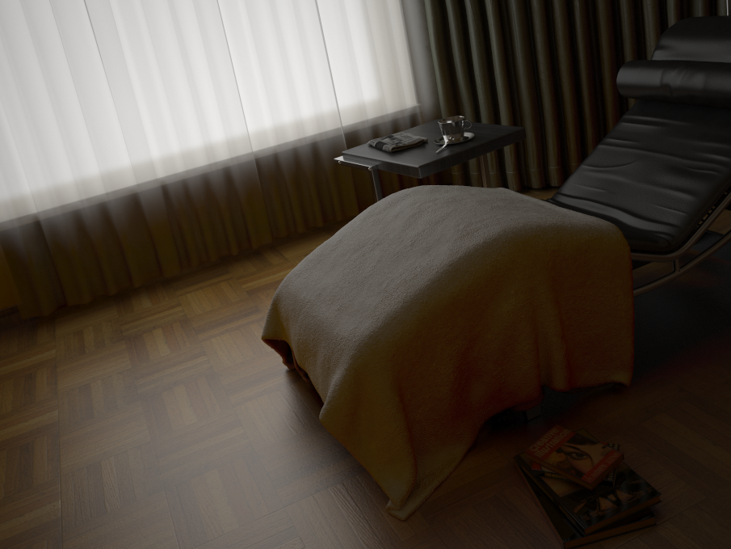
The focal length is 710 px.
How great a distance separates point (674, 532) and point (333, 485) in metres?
0.77

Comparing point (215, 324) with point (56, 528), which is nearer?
point (56, 528)

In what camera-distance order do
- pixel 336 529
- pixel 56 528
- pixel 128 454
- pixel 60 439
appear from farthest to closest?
1. pixel 60 439
2. pixel 128 454
3. pixel 56 528
4. pixel 336 529

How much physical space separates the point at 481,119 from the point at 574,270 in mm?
1807

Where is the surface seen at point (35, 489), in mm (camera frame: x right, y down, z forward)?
(-922, 597, 2033)

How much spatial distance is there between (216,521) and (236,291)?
4.59 feet

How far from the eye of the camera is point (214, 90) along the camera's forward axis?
122 inches

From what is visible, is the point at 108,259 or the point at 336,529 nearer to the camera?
the point at 336,529

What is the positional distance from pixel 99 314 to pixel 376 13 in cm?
189

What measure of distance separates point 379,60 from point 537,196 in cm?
101

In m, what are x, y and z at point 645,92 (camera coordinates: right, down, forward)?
(0.93, -0.60, 2.34)

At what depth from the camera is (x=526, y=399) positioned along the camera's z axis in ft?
6.00

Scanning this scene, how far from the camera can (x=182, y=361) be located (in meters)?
2.57

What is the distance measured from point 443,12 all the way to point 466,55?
23cm

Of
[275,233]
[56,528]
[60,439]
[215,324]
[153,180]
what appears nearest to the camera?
[56,528]

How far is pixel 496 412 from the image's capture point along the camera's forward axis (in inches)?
73.0

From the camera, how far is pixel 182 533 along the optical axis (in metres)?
1.76

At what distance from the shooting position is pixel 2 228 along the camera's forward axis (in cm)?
295

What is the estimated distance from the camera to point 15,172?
115 inches

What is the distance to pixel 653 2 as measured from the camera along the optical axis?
3018mm

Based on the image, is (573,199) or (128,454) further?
(573,199)

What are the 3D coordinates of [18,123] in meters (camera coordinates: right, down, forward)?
(-1.42, -0.62, 2.85)

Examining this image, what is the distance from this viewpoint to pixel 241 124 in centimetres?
321
